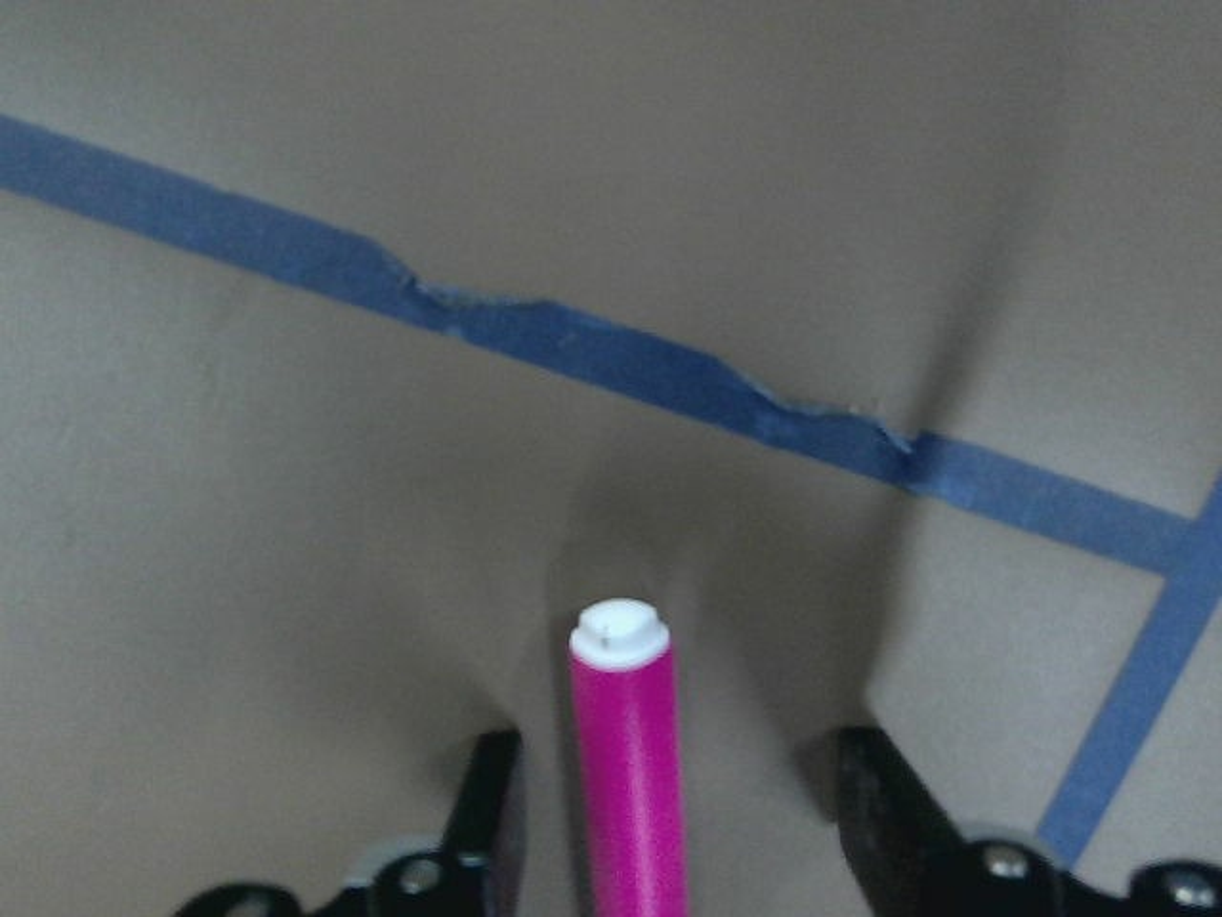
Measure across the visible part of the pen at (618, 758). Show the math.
Real span ≈ 1.5 cm
Endpoints: (579, 761), (678, 755)
Span in pixels = √((678 − 579)² + (761 − 755)²) = 99 px
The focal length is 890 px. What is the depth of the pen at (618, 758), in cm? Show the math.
Depth = focal length × real span / span in pixels = 890 × 1.5 / 99 = 13.5 cm
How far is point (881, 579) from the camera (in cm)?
14.1
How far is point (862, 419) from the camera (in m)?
0.135
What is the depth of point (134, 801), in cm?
15.2
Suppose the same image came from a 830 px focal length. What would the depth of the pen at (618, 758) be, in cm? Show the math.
Depth = focal length × real span / span in pixels = 830 × 1.5 / 99 = 12.6 cm
